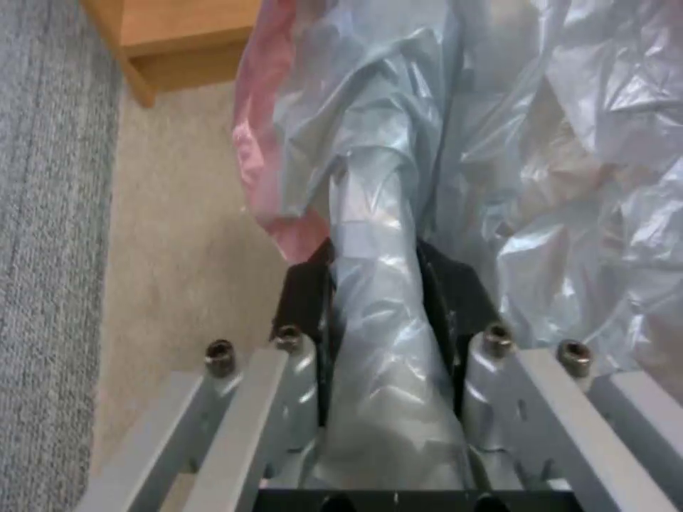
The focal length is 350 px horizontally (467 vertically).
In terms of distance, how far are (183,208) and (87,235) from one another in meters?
0.11

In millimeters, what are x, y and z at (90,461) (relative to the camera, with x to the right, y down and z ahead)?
(-231, 143, 317)

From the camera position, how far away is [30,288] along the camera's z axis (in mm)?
365

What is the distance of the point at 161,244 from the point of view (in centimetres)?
37.2

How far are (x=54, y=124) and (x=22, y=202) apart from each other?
0.08 metres

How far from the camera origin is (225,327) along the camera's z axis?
34.8cm

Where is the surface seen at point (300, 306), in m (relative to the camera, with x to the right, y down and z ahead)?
(-0.012, 0.011, 0.100)

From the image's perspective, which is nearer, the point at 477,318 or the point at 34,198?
the point at 477,318

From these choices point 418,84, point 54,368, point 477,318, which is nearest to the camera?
point 477,318

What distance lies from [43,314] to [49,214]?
0.292 ft

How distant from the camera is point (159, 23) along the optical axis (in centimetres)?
37.2

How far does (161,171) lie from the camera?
1.300ft

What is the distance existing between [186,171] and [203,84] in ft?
0.30

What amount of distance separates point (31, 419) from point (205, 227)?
210mm

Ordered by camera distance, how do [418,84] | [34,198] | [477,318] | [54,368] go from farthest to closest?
[34,198], [54,368], [418,84], [477,318]

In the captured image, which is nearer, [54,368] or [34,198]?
[54,368]

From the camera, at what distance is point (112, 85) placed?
17.16 inches

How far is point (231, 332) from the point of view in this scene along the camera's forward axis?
34.6 centimetres

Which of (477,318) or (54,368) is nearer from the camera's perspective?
(477,318)

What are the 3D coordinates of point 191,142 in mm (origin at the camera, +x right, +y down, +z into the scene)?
(-175, -99, 406)

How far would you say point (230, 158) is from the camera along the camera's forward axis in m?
0.40

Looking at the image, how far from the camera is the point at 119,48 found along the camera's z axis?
363 millimetres

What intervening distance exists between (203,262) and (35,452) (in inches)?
7.80
